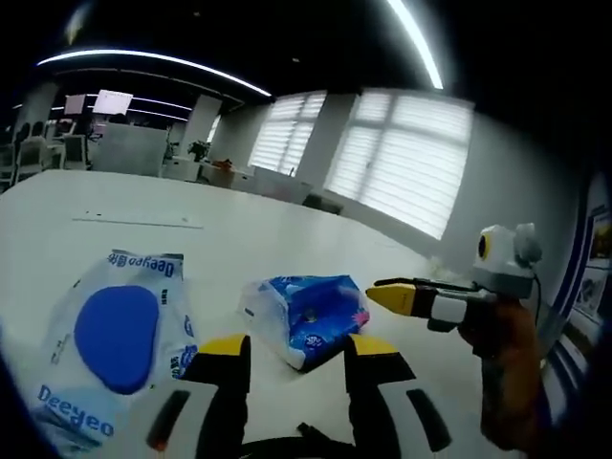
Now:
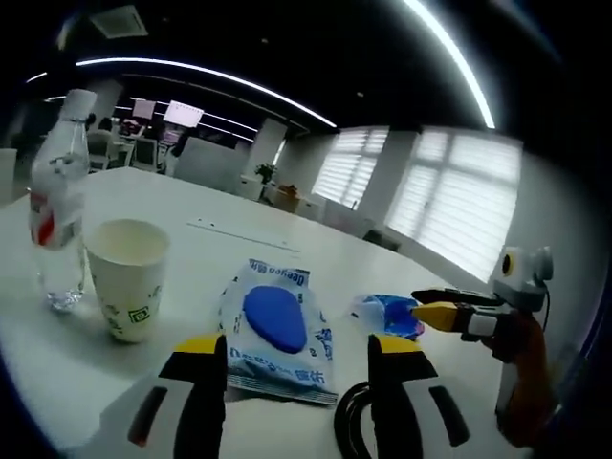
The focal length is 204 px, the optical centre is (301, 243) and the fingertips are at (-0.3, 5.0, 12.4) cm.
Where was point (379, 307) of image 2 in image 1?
[275, 299]
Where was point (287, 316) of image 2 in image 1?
[133, 330]
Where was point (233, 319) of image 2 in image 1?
[55, 344]
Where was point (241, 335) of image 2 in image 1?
[62, 366]
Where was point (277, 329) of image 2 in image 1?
[112, 354]
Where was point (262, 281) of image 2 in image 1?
[114, 280]
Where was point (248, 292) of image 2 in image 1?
[86, 300]
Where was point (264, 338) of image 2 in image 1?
[91, 369]
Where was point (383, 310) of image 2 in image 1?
[284, 302]
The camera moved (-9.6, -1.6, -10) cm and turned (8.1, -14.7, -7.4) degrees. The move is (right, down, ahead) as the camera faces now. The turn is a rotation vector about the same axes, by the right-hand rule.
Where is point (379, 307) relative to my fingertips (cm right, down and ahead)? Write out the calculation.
Match in image 1: (275, 299)
Lens distortion: too large to triangulate
Depth: about 26.5 cm
Right of the camera: about 11.1 cm
Down from the camera: about 9.1 cm
From the fingertips = (right, down, depth) - fingertips = (11.1, 9.1, 26.5) - (-0.3, 5.0, 12.4) = (11.4, 4.1, 14.1) cm
Would the fingertips close on that exact spot? no
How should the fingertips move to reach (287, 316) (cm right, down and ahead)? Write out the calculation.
Match in image 1: (133, 330)
Lens distortion: too large to triangulate
Depth: about 22.5 cm
Right of the camera: about -1.6 cm
Down from the camera: about 8.4 cm
From the fingertips = (right, down, depth) - fingertips = (-1.6, 8.4, 22.5) - (-0.3, 5.0, 12.4) = (-1.3, 3.4, 10.1) cm
Would the fingertips close on that exact spot? no
